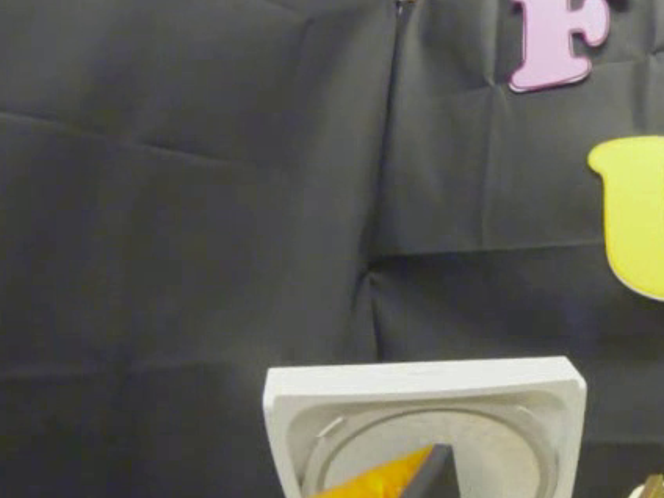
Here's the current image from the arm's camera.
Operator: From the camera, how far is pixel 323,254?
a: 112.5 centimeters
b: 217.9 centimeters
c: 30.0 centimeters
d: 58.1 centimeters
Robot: a
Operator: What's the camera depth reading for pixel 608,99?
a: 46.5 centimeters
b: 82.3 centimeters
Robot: b
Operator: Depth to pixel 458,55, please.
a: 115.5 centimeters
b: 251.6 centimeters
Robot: a
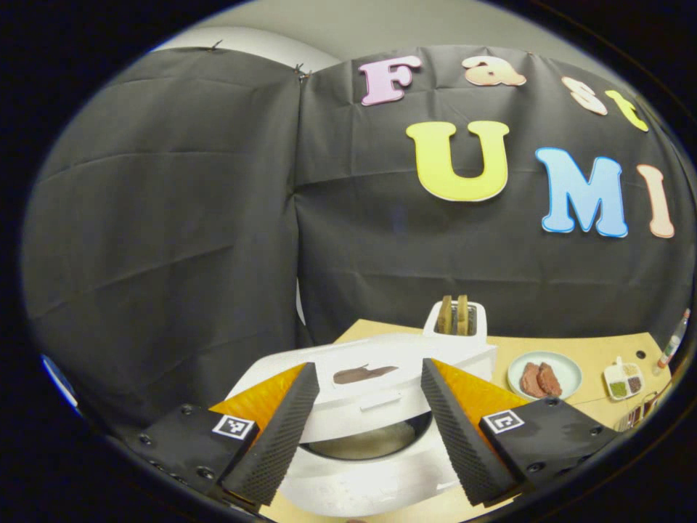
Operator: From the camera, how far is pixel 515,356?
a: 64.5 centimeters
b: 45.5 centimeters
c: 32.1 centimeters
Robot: b
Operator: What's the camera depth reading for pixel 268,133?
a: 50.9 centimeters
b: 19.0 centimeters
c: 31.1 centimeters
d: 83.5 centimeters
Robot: d
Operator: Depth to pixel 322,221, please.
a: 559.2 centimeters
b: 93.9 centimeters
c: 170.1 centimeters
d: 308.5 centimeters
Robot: b
